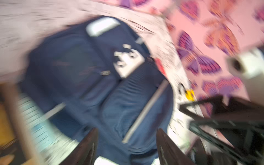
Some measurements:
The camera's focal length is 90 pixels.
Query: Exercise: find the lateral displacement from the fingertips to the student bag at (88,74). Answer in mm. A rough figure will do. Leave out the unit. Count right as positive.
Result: -98
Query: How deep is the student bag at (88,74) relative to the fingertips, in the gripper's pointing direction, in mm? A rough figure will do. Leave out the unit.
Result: 164
